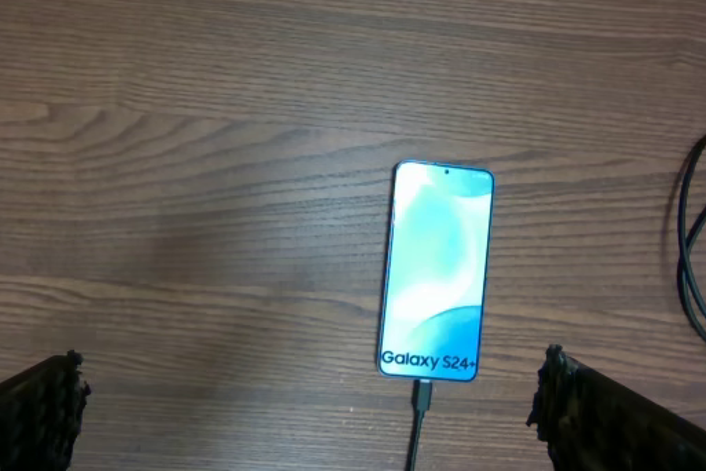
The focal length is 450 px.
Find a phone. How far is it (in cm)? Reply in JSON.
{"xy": [442, 194], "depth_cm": 32.9}
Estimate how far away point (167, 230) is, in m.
0.320
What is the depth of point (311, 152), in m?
0.331
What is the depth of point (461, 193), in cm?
33.0
